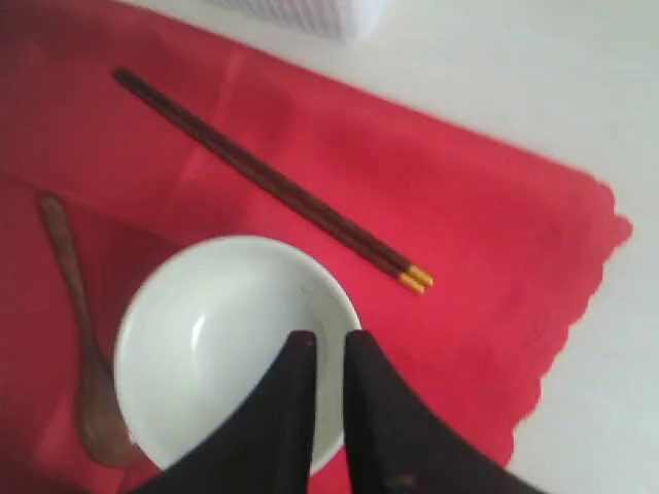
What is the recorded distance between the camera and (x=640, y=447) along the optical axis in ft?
0.871

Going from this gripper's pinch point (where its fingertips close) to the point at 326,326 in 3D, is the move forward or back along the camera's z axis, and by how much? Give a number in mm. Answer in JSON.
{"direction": "forward", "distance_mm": 165}

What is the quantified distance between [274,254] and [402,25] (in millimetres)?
163

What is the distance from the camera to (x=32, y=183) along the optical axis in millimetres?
331

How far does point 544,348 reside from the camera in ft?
0.900

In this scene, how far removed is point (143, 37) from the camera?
32.9 cm

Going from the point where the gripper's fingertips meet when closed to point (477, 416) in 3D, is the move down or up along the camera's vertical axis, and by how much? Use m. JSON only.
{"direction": "down", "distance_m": 0.070}

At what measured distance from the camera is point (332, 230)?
0.293 meters

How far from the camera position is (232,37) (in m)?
0.330

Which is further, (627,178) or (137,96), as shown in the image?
(137,96)

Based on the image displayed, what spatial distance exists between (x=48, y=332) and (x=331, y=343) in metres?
0.178

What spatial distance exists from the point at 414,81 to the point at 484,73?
0.132 feet

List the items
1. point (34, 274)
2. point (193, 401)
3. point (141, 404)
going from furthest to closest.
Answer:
1. point (34, 274)
2. point (193, 401)
3. point (141, 404)

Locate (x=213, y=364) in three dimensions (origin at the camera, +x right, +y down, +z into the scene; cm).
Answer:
(-6.6, 8.0, 29.7)

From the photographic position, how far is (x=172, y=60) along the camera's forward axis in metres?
0.325

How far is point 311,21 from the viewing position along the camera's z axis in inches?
12.16

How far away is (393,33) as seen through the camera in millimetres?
311

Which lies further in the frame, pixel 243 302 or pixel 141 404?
pixel 243 302

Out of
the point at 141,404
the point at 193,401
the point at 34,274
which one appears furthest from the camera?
the point at 34,274

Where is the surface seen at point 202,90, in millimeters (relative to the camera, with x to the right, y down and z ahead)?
(-78, -86, 320)

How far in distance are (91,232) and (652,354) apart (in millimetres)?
329

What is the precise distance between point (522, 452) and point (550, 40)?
22.9 centimetres

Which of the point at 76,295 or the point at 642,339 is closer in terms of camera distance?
the point at 642,339

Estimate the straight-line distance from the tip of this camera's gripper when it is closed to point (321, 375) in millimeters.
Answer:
172

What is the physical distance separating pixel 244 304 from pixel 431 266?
110 millimetres

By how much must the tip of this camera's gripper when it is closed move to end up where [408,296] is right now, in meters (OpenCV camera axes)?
(0.046, 0.007, 0.167)

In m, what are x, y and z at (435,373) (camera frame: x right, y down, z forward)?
(0.060, 0.080, 0.281)
